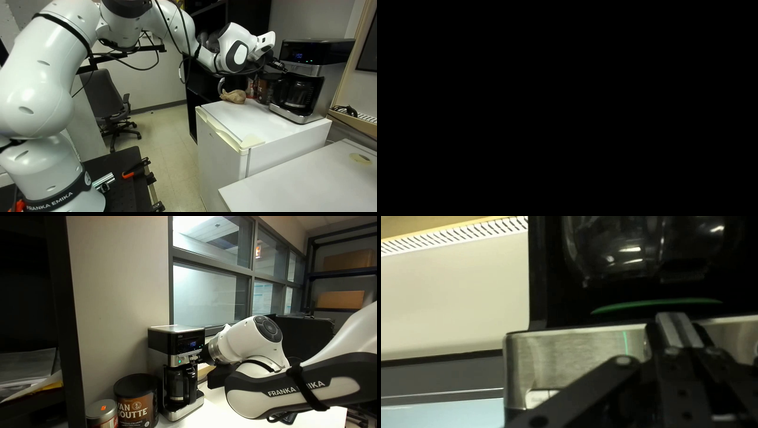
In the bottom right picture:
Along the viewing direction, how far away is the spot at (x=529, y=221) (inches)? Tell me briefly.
Looks like 10.9in.
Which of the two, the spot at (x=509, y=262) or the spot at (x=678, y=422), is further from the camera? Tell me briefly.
The spot at (x=509, y=262) is further away.
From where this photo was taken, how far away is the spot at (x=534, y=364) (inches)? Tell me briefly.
About 7.4in.
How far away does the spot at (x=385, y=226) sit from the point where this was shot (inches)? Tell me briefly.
Approximately 25.0in.
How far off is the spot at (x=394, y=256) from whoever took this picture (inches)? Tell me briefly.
It's about 27.1in away.
